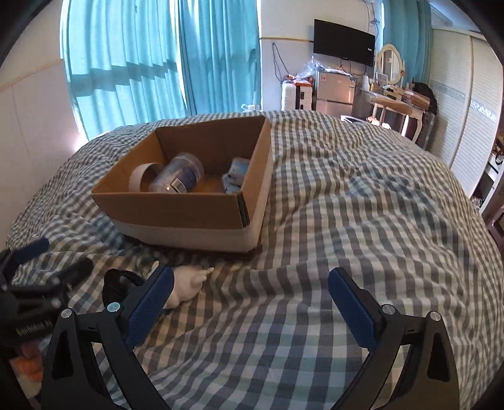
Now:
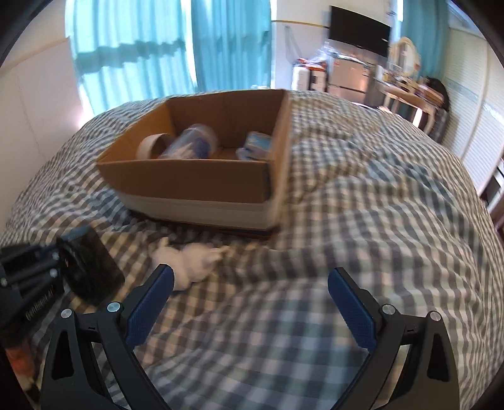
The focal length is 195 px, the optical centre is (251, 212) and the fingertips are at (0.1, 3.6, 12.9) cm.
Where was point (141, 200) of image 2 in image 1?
[134, 227]
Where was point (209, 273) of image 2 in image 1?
[198, 292]
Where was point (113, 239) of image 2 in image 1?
[110, 262]
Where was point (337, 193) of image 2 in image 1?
[315, 213]
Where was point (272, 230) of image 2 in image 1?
[252, 252]
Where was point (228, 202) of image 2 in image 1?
[210, 229]
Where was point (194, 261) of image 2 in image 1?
[184, 282]
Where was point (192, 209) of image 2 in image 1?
[180, 235]
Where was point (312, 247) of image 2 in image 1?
[288, 266]
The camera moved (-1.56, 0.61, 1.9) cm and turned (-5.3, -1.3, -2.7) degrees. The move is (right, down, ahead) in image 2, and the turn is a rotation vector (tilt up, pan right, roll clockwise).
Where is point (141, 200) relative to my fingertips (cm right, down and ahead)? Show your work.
Same point in image 1: (134, 227)
Lens distortion: too large to triangulate
Estimated depth ≈ 19.8 cm
Right of the camera ≈ -12.7 cm
Down from the camera ≈ -1.4 cm
From the fingertips = (right, down, depth) - fingertips = (-12.7, -1.4, 19.8) - (0.1, 3.6, 12.9) = (-12.8, -5.0, 6.9) cm
Between the fingers? no
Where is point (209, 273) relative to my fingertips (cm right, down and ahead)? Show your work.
Same point in image 1: (198, 292)
Lens distortion: small
With the camera's turn undone = (198, 292) rotated by (5.3, 1.3, 2.7) degrees = (201, 269)
Shift in x = 201 - 209 = -8 px, too small to triangulate
Estimated depth ≈ 18.6 cm
Right of the camera ≈ -4.2 cm
Down from the camera ≈ 6.1 cm
From the fingertips = (right, down, depth) - fingertips = (-4.2, 6.1, 18.6) - (0.1, 3.6, 12.9) = (-4.3, 2.5, 5.7) cm
Between the fingers? no
